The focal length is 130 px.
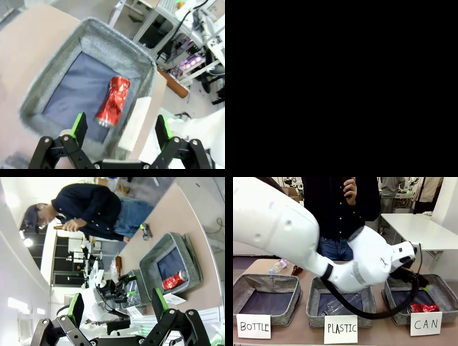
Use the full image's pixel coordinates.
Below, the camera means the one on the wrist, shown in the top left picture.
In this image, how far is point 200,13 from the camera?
0.843 metres

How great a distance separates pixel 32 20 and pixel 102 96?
0.422 m

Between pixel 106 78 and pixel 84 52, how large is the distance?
0.360ft

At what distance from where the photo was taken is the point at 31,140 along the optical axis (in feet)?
0.897

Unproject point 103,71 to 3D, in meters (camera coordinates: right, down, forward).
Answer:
(-0.036, -0.062, 0.403)

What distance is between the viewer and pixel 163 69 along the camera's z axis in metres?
1.334

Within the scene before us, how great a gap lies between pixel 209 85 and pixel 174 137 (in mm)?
2157

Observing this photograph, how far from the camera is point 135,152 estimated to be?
378 mm

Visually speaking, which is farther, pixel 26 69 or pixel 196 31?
pixel 196 31

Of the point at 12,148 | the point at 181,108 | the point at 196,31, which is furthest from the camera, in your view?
the point at 181,108

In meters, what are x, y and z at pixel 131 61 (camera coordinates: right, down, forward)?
(0.051, -0.092, 0.383)

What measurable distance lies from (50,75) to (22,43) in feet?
0.712

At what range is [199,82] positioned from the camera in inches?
67.60

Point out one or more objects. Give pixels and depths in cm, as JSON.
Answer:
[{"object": "basket", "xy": [115, 45], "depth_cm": 35.6}, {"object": "red can", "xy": [113, 101], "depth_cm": 33.6}]

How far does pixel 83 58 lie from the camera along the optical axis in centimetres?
38.6

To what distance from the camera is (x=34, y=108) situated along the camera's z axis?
0.870ft

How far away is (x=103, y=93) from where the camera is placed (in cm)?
38.4

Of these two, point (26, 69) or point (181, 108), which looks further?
point (181, 108)
